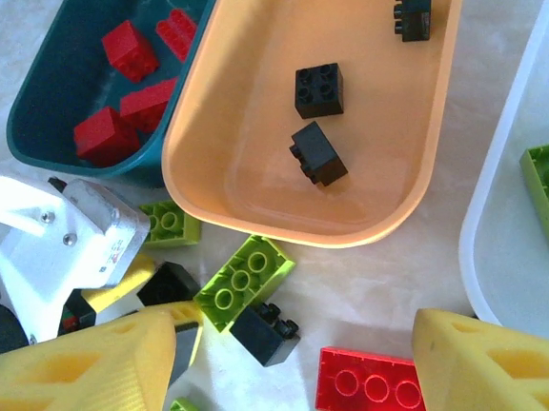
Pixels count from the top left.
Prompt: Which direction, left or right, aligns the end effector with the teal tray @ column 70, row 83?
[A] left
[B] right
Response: A

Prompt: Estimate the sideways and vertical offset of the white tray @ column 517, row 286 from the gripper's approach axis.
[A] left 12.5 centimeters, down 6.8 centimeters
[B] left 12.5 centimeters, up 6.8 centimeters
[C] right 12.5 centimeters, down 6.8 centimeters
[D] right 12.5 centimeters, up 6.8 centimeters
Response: C

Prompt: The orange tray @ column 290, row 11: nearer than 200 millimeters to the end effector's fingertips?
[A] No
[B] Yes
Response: A

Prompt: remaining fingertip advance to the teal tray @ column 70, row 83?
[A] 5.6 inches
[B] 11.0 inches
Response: B

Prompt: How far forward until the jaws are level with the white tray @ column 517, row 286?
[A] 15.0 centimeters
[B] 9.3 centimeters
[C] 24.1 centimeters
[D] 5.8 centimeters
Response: B

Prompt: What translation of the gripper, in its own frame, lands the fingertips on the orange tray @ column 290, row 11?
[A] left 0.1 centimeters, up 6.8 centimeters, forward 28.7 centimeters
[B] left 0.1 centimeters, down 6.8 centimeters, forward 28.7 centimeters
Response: A

